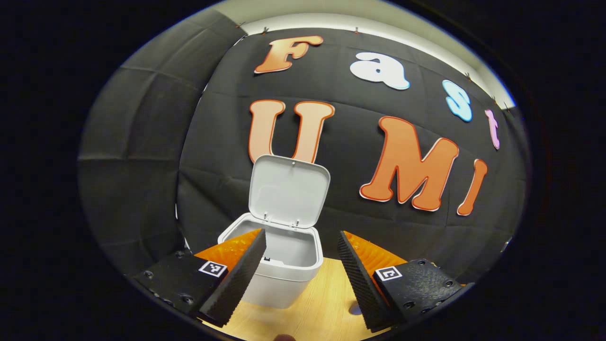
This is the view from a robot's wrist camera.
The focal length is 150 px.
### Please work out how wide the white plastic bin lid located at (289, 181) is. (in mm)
Approximately 207 mm.

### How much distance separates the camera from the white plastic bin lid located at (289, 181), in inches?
Approximately 15.6 in.

